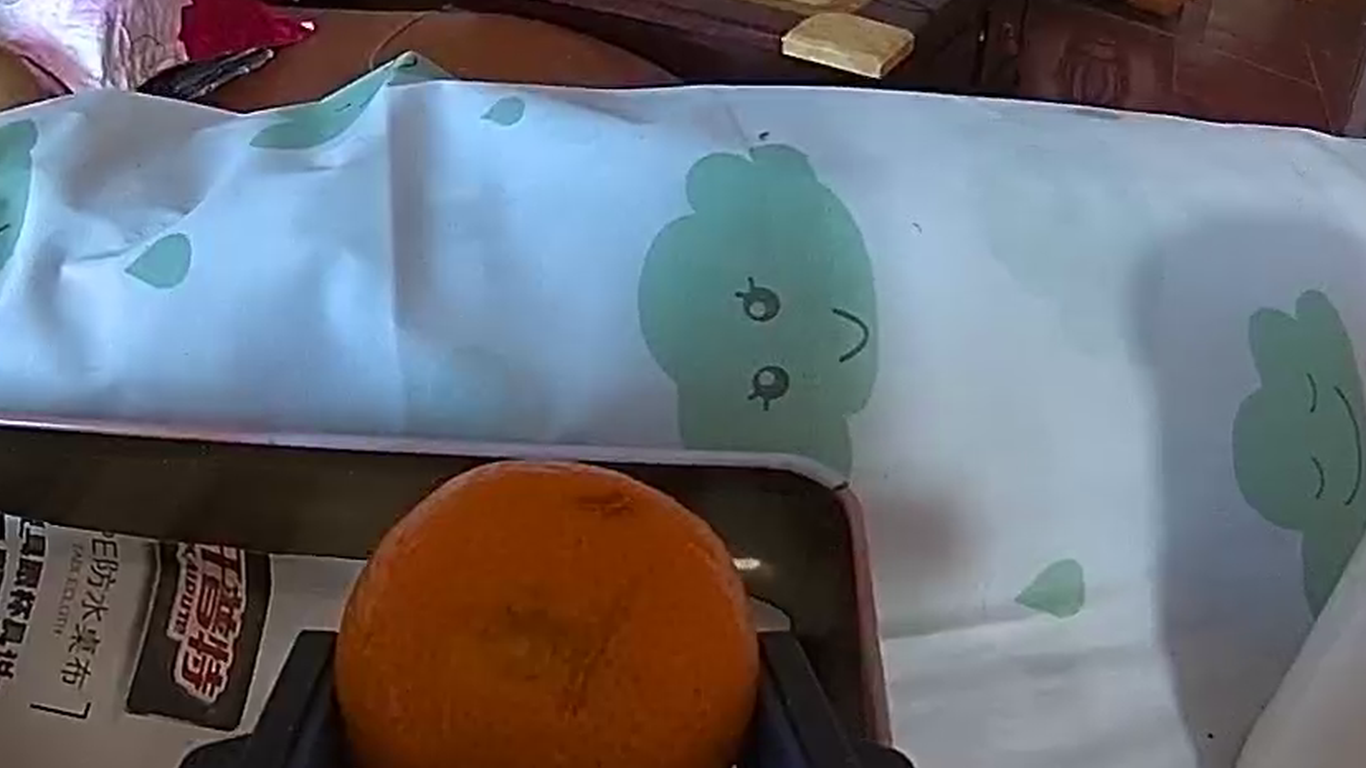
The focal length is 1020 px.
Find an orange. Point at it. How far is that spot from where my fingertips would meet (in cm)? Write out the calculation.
Where the fingertips would meet: at (544, 676), depth ≈ 12.9 cm
Orange: at (547, 641), depth ≈ 9.5 cm
Forward = object depth − fingertip depth = 9.5 − 12.9 = -3.4 cm
Right of the fingertips ≈ 0.0 cm
Down from the fingertips ≈ -1.3 cm
Straight-line distance = √(forward² + right² + down²) = √((-3.4)² + 0.0² + (-1.3)²) = 3.6 cm
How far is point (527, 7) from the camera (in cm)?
141.6
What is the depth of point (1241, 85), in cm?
235.2
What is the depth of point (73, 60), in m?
1.099
